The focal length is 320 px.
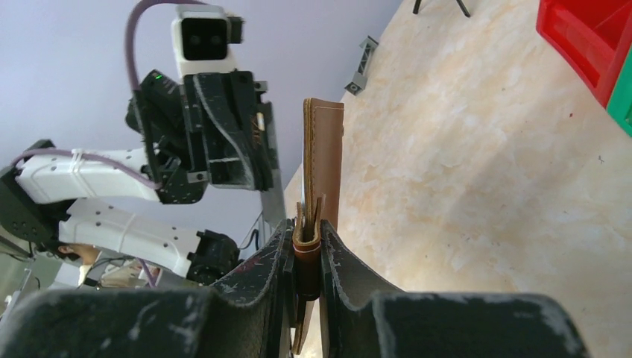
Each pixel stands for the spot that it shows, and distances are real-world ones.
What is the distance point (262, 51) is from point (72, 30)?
1.259 ft

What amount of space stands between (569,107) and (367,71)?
0.475m

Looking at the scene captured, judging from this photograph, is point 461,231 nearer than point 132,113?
Yes

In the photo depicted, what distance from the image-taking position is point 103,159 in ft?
1.348

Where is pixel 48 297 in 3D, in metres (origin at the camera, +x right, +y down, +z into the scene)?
(-0.029, 0.013, 0.034)

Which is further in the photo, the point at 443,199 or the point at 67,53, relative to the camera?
the point at 67,53

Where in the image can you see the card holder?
(322,156)

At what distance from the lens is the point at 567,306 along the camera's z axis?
18.8cm

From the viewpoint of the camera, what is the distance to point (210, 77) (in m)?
0.278

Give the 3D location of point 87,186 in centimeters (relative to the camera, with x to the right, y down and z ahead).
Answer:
(-30.0, 0.6, 41.8)

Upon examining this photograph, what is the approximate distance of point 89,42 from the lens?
26.06 inches

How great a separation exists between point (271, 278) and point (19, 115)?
0.895 m

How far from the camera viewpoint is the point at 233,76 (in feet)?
0.934

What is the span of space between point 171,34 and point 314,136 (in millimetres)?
705

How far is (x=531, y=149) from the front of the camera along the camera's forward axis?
10.11 inches

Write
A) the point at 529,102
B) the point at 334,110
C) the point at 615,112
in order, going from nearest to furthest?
the point at 334,110
the point at 615,112
the point at 529,102

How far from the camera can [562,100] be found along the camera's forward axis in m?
0.252

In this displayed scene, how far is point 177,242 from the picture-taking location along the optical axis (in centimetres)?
51.9
